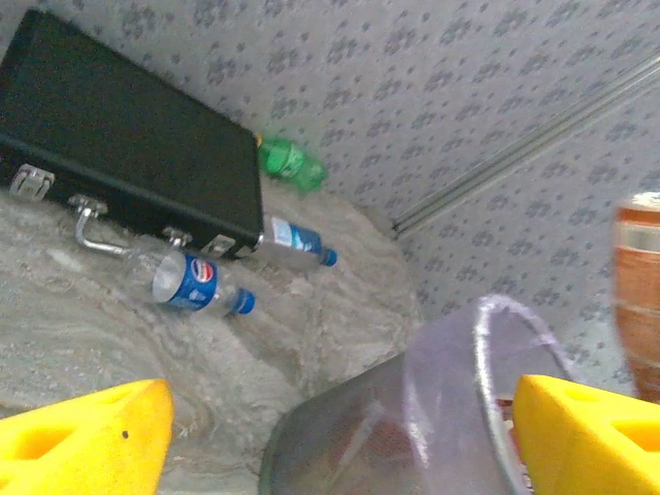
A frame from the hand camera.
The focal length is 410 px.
xyz of the blue-capped bottle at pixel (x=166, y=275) relative to the camera, in inches, axes x right, y down, z forward.
[-6.5, 1.1, 15.5]

